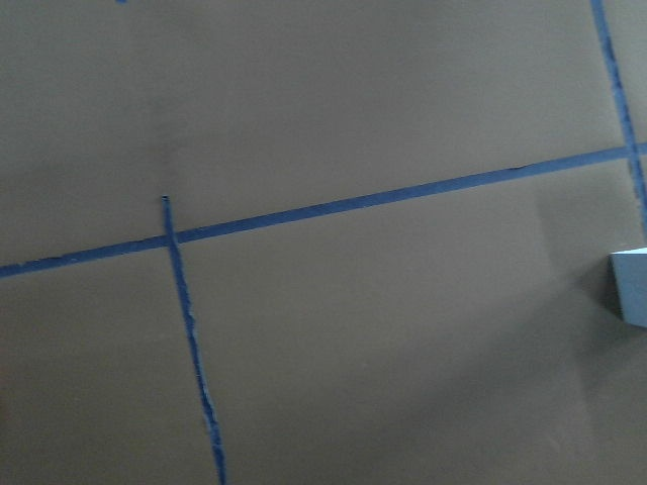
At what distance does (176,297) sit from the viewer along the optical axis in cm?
40.2

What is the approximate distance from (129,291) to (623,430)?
435 mm

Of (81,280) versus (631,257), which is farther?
(81,280)

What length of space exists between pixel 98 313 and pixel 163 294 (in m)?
0.058

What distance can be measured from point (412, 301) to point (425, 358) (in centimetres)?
4.9

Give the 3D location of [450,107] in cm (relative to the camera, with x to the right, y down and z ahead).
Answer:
(10.6, -11.6, 39.7)

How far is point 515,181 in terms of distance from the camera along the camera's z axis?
39.6 centimetres

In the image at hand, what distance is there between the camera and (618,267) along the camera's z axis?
0.390 meters

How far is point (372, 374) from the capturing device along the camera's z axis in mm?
399

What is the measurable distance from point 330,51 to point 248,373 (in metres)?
0.283

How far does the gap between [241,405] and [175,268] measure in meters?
0.130

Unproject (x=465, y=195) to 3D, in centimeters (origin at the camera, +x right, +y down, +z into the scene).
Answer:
(11.9, -4.2, 39.7)

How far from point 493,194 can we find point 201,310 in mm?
266

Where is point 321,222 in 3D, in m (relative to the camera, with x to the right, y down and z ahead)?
(-0.002, -0.019, 0.399)

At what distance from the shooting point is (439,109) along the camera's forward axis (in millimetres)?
397

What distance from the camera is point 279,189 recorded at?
0.400 m

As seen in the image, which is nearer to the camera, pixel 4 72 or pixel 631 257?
pixel 631 257

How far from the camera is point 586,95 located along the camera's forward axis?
39.4 cm

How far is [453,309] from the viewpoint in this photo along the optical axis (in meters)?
0.398

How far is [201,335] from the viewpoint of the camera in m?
0.401
